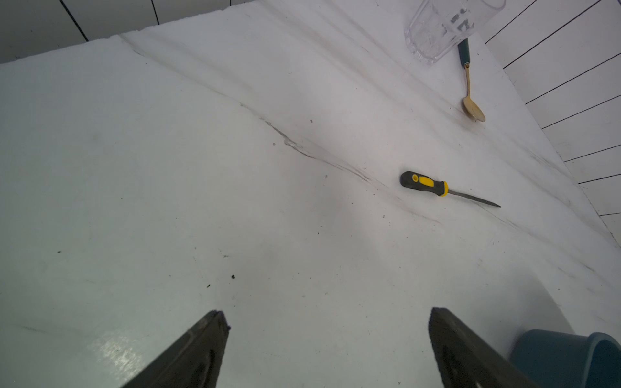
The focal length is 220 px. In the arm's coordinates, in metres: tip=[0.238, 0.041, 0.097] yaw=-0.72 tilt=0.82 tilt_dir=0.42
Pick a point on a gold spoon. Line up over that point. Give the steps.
Gold spoon: at (473, 109)
Spot straight below the gripper: (275, 290)
Offset right in the image ≈ 0.275 m
Offset up in the image ≈ 0.217 m
Image right, in the arm's axes = (cos(yaw), sin(yaw)) = (cos(-0.72), sin(-0.72)) = (0.752, -0.659)
Image up, in the arm's axes = (-sin(yaw), cos(yaw)) = (0.659, 0.752)
Move = offset right × image right + offset up × image up = 0.275 × (0.752, -0.659) + 0.217 × (0.659, 0.752) = (0.350, -0.018) m
Goal = tip + move = (0.238, 0.041) + (0.350, -0.018) = (0.588, 0.023) m
Distance to move = √(0.350² + (-0.018)²) = 0.350 m
Lined up to begin with (within 0.02 m)? 0.350 ≥ 0.02, so no
